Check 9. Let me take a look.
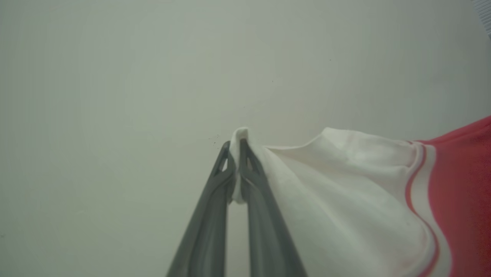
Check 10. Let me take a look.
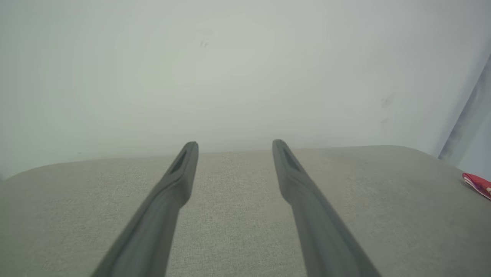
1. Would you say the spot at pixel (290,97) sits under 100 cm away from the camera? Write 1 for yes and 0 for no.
1
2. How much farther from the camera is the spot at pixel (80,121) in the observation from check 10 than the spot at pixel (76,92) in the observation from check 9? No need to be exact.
15 cm
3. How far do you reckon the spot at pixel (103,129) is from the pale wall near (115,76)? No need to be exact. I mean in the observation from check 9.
Around 11 cm
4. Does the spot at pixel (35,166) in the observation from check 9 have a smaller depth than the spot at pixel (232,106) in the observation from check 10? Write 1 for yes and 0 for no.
1
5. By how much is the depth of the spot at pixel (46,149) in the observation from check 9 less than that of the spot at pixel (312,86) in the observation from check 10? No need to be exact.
29 cm
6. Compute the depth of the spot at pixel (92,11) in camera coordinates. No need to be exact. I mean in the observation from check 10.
Around 44 cm
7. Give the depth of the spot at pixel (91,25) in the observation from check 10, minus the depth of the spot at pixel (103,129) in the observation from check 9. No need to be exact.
6 cm
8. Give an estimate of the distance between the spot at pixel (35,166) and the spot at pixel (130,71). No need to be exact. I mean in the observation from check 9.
Around 27 cm
